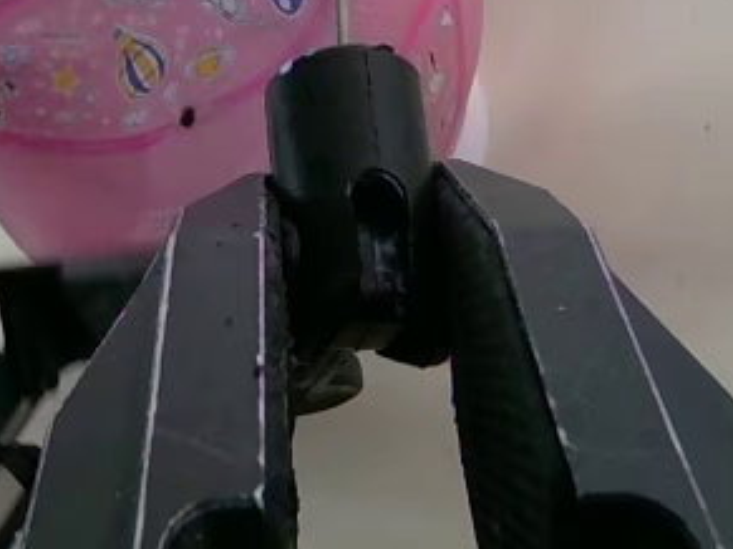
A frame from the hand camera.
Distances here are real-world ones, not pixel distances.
Pixel [505, 265] and pixel [162, 49] are 23.8 centimeters apart.
For pixel [356, 101] versus pixel [162, 49], the deeper object is pixel [162, 49].
Depth comparison of pixel [268, 396] and pixel [356, 331]: the farther is pixel [356, 331].
Out of pixel [469, 180] and pixel [41, 112], the one further from the camera is pixel [41, 112].
Measured from the camera, pixel [505, 265] is 7.7 centimeters away.
